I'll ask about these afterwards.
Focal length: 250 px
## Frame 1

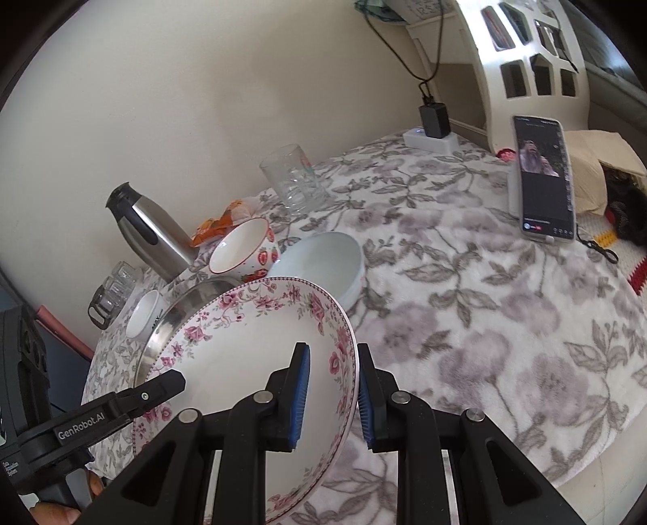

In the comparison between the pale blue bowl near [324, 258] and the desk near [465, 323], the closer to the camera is the desk.
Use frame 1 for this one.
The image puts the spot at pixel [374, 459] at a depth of 16.0 cm.
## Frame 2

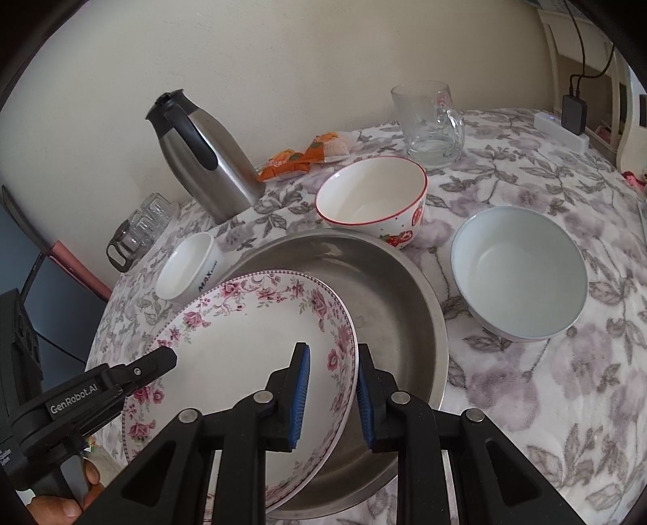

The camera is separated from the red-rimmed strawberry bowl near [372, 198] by 29.1 cm.
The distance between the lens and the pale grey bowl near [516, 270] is 16.1 cm.
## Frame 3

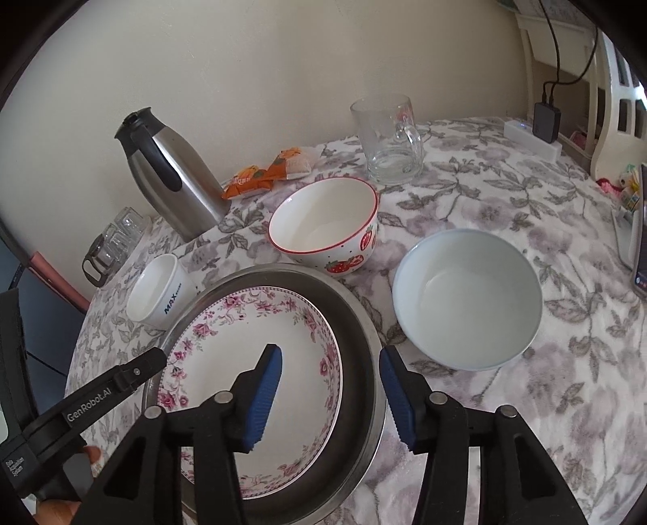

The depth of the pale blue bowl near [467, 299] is 17.9 cm.
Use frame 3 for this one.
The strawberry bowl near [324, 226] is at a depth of 30.4 cm.
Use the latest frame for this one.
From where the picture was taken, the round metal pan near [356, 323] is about 16.4 cm away.
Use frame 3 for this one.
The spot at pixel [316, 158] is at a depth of 41.0 cm.
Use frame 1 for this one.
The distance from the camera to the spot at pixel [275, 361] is 16.3 cm.
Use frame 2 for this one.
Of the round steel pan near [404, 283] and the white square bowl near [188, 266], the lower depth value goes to the round steel pan.
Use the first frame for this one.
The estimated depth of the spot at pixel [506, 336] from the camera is 17.5 cm.
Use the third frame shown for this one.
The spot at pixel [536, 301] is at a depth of 12.8 cm.
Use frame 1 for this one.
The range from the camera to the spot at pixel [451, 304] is 21.9 cm.
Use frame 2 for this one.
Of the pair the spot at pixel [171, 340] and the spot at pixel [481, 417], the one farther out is the spot at pixel [171, 340].
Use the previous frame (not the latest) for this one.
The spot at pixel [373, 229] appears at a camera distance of 20.3 cm.
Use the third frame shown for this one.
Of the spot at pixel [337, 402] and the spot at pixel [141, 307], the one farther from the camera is the spot at pixel [141, 307].
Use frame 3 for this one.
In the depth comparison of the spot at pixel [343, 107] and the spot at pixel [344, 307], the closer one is the spot at pixel [344, 307].
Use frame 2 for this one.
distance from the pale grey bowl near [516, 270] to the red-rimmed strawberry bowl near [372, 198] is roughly 19.0 cm
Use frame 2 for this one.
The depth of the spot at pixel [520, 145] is 25.7 cm.
